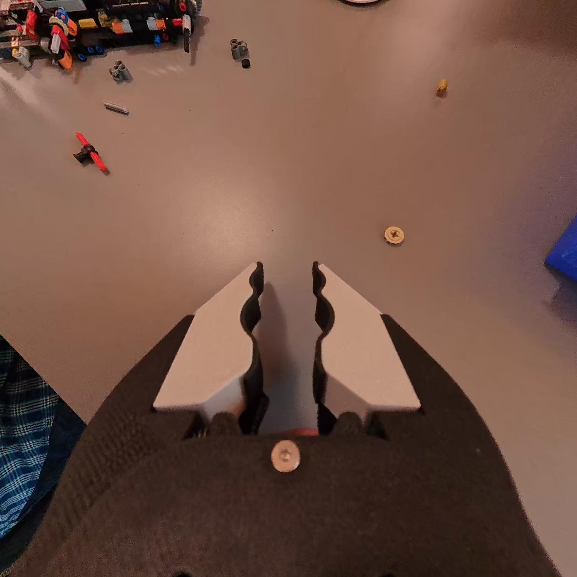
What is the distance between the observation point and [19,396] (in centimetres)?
22.0

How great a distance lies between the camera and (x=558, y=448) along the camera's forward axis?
129mm

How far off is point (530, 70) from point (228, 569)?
0.367 m

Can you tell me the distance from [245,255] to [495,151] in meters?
0.210

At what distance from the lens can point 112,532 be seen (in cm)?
4.0

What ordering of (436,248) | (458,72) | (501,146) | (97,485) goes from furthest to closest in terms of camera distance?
(458,72)
(501,146)
(436,248)
(97,485)

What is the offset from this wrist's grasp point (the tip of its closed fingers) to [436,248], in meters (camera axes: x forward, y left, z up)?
(0.014, -0.101, 0.012)

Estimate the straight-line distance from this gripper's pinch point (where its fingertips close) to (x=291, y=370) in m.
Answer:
0.064

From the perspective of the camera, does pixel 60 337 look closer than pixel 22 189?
Yes

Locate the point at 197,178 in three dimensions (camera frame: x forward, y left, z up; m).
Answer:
(0.192, 0.072, 0.087)

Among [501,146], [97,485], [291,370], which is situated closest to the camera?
[97,485]

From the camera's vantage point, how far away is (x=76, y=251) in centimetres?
17.5

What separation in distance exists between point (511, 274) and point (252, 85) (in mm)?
258

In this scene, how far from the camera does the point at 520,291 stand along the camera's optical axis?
15.5cm

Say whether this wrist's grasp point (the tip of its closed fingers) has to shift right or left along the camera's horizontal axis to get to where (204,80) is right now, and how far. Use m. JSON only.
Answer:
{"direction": "left", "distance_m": 0.078}

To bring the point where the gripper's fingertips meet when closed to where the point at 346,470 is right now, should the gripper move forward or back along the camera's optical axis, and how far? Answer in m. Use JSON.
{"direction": "back", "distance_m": 0.105}

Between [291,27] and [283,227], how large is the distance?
0.744ft

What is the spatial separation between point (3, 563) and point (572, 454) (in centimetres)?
60.6

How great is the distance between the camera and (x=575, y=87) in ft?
0.671

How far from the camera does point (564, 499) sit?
12.2 centimetres

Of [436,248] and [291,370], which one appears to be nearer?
[291,370]

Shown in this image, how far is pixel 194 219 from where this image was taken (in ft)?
0.591

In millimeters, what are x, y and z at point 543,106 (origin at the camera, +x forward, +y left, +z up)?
(200, -210, 150)

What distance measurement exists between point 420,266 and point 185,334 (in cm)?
15.1

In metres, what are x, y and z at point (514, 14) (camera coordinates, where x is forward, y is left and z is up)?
(0.236, -0.220, 0.267)

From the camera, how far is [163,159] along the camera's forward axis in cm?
19.8

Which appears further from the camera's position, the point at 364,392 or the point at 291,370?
the point at 291,370
